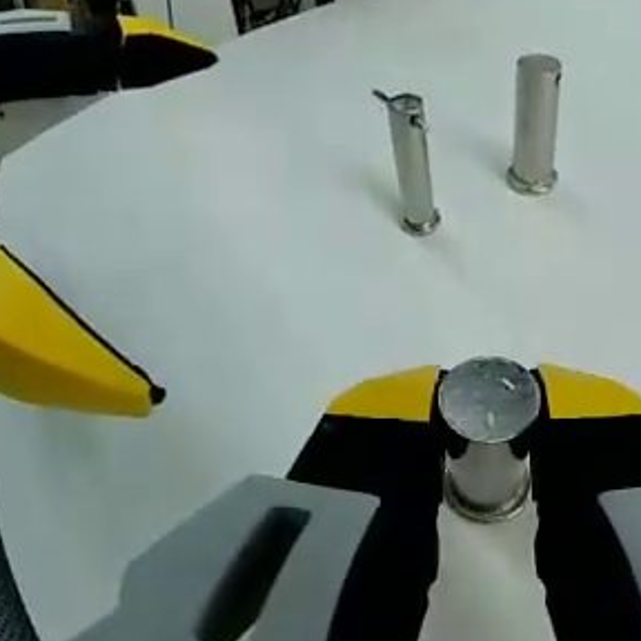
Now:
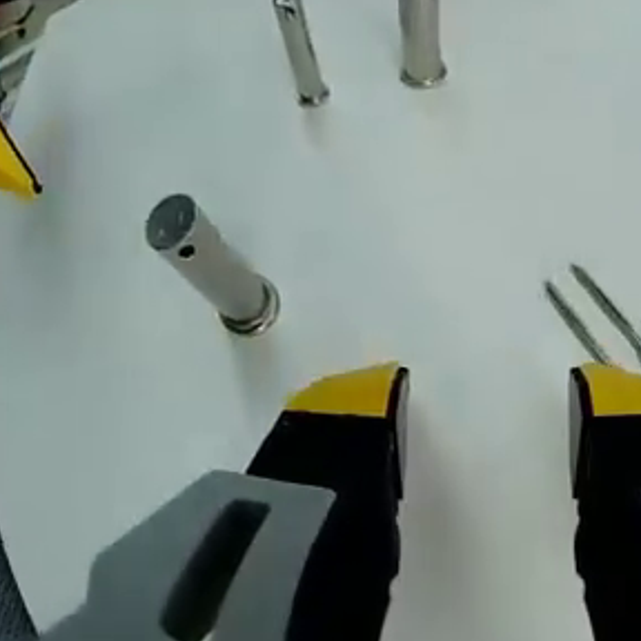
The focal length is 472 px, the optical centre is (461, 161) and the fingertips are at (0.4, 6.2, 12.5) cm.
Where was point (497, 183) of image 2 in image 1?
out of view
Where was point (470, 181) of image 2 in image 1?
out of view
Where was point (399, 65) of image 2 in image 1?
[507, 172]
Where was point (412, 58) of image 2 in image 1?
[530, 160]
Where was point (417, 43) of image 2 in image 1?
[536, 142]
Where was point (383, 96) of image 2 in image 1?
[502, 208]
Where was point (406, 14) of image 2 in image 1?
[525, 111]
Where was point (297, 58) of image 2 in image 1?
[409, 179]
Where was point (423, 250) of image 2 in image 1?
out of view
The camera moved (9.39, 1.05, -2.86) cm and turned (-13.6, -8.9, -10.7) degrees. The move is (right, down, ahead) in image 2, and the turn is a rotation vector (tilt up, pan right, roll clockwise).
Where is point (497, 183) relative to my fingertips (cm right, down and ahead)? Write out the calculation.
In image 1: out of view, so can't triangulate
Depth by eye ≈ 20.6 cm
Right of the camera = (x − centre x) × depth / focal length = (497 − 461) × 20.6 / 472 = 1.6 cm
Down from the camera = (y − centre y) × depth / focal length = (183 − 161) × 20.6 / 472 = 1.0 cm
From the fingertips = (right, down, depth) − fingertips = (1.6, 1.0, 20.6) − (0.4, 6.2, 12.5) = (1.2, -5.2, 8.1) cm
If I closed now, would that point be between the fingertips? no
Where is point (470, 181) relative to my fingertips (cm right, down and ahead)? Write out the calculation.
In image 1: out of view, so can't triangulate
Depth by eye ≈ 20.8 cm
Right of the camera = (x − centre x) × depth / focal length = (470 − 461) × 20.8 / 472 = 0.4 cm
Down from the camera = (y − centre y) × depth / focal length = (181 − 161) × 20.8 / 472 = 0.9 cm
From the fingertips = (right, down, depth) − fingertips = (0.4, 0.9, 20.8) − (0.4, 6.2, 12.5) = (0.0, -5.3, 8.3) cm
If I closed now, would that point be between the fingertips? no
